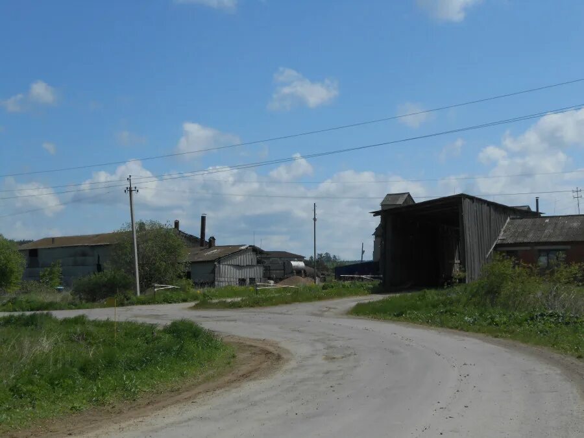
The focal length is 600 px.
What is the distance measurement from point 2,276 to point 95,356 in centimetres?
4812

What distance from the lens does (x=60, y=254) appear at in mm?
73062

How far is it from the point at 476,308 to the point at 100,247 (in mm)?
53907

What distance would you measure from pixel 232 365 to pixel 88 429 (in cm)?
650

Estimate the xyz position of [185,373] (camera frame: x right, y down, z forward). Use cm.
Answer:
(-243, 353, 1380)

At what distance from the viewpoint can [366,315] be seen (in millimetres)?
28703

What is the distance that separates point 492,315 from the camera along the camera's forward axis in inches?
912

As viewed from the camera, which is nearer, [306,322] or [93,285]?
[306,322]

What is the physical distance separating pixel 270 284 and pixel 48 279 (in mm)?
28632

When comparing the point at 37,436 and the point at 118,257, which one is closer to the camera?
the point at 37,436

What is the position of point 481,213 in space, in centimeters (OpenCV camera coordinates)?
(1296, -40, 4134)

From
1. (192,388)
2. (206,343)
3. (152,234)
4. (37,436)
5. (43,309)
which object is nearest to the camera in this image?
(37,436)

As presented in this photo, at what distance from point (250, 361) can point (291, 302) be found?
19.9 meters

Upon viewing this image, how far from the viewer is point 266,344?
765 inches

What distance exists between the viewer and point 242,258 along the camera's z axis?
65.3 m

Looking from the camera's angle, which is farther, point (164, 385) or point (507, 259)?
point (507, 259)

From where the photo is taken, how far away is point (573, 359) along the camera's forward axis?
47.4 ft

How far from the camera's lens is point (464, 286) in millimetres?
31922

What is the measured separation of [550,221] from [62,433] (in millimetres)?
41039

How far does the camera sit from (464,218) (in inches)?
1528

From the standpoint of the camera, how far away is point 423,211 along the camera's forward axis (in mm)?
43250

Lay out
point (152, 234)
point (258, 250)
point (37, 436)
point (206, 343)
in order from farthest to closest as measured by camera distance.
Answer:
point (258, 250)
point (152, 234)
point (206, 343)
point (37, 436)

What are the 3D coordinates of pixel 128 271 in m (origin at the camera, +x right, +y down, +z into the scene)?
(-14.51, 4.66, 53.47)
